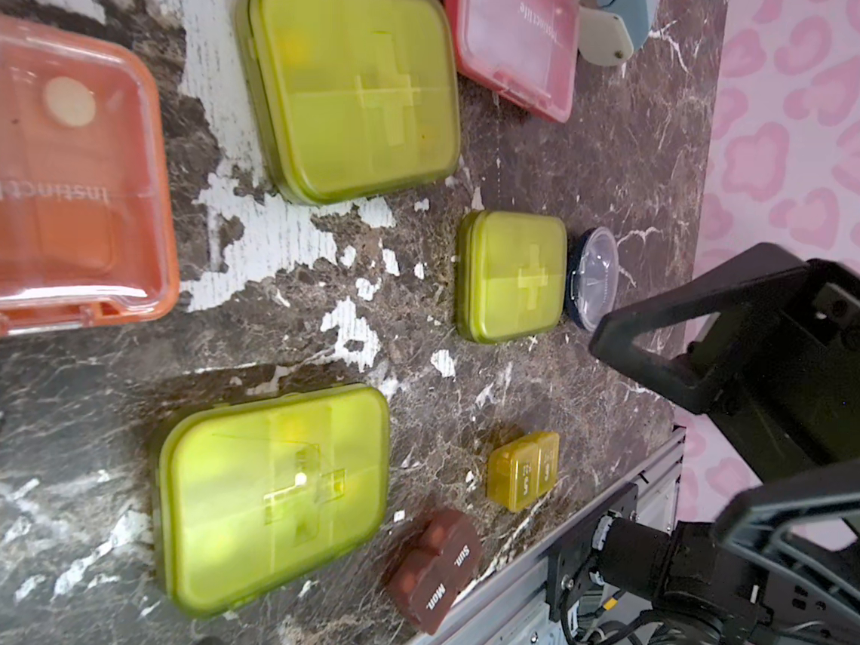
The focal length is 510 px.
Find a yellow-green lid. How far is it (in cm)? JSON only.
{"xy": [270, 470], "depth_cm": 18.6}
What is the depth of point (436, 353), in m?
0.284
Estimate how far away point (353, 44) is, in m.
0.185
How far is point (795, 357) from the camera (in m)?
0.187
